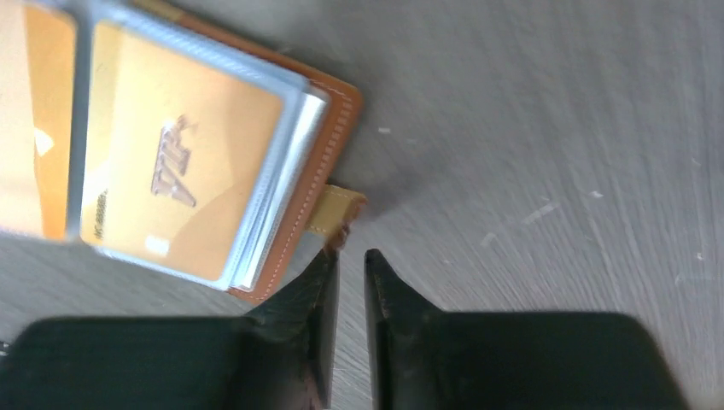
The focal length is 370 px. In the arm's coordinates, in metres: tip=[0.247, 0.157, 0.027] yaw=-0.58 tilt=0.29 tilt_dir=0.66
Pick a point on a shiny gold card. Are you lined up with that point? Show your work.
Shiny gold card: pixel (182, 123)
Spot straight below the gripper: (346, 226)
Offset right in the image ≈ -0.052 m
Offset up in the image ≈ 0.057 m
Image right, in the arm's axes = (cos(yaw), sin(yaw)) = (cos(-0.58), sin(-0.58)) = (0.836, -0.548)
Image up, in the arm's axes = (-sin(yaw), cos(yaw)) = (0.548, 0.836)
Move = offset right × image right + offset up × image up = -0.052 × (0.836, -0.548) + 0.057 × (0.548, 0.836) = (-0.012, 0.076) m
Goal = tip + move = (0.247, 0.157) + (-0.012, 0.076) = (0.235, 0.233) m
Distance to move = √((-0.012)² + 0.076²) = 0.077 m
Lined up (within 0.02 m)? 0.077 ≥ 0.02, so no
